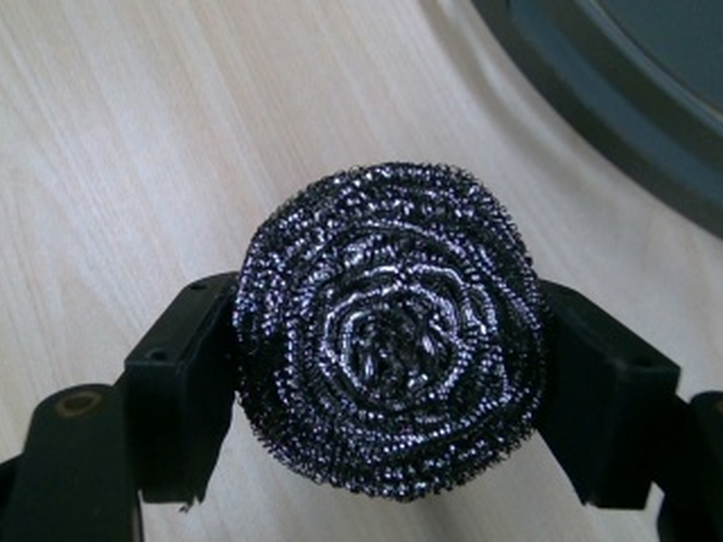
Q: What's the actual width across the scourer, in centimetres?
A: Approximately 4.5 cm.
